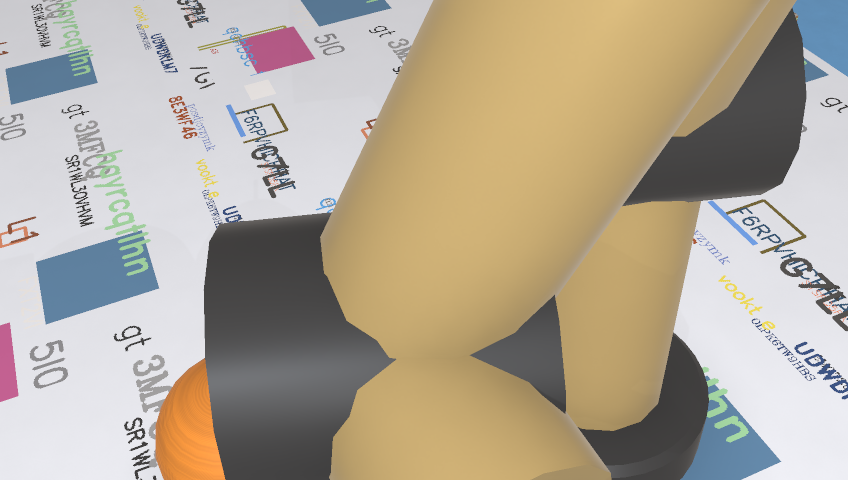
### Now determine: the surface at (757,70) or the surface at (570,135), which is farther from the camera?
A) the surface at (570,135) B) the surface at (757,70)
B

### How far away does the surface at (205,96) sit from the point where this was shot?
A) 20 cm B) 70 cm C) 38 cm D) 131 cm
B

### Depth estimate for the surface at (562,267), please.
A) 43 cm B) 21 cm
B

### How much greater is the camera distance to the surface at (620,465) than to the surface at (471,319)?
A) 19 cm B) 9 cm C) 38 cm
A

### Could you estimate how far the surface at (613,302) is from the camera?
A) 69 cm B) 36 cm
B

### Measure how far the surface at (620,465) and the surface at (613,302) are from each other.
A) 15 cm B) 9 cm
B

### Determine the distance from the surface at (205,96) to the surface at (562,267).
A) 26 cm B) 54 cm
B

